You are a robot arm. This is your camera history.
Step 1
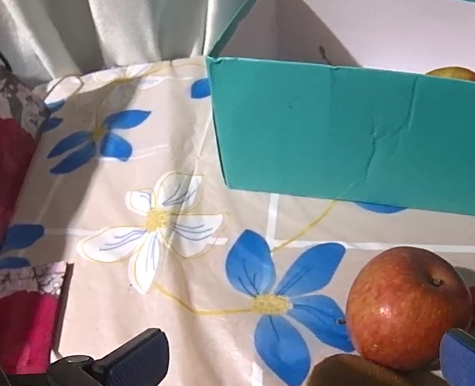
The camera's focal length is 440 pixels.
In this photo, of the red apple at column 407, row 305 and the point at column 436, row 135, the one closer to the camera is the red apple at column 407, row 305.
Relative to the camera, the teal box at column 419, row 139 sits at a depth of 25.5 centimetres.
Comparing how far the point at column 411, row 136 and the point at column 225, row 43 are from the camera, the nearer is the point at column 411, row 136.
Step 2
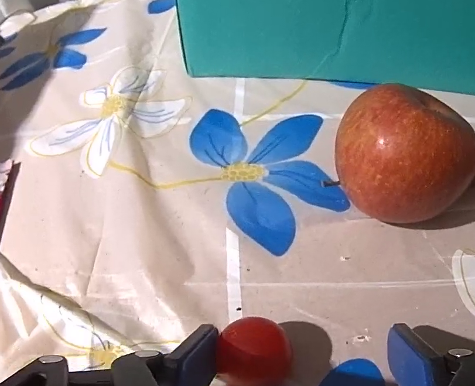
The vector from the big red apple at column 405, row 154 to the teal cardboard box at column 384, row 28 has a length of 12.8 centimetres.
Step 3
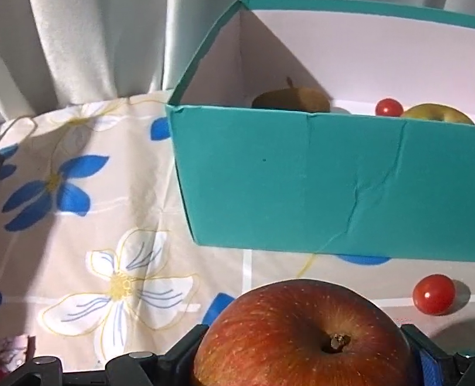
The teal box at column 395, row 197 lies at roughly 24.1 centimetres from the camera.
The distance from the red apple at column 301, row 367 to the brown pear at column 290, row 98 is 30.7 centimetres.
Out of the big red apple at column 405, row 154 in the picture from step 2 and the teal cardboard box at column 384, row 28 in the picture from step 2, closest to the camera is the big red apple.
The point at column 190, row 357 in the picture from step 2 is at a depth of 11.0 centimetres.
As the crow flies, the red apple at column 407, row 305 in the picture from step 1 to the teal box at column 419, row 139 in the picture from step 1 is 11.7 centimetres.
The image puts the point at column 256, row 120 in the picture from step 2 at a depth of 26.0 centimetres.
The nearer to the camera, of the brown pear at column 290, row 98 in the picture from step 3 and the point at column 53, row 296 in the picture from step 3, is the point at column 53, row 296 in the picture from step 3.
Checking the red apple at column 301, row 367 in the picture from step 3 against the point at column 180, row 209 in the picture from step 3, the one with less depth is the red apple at column 301, row 367 in the picture from step 3.
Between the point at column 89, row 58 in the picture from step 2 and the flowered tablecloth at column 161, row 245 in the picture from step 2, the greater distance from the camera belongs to the point at column 89, row 58 in the picture from step 2.
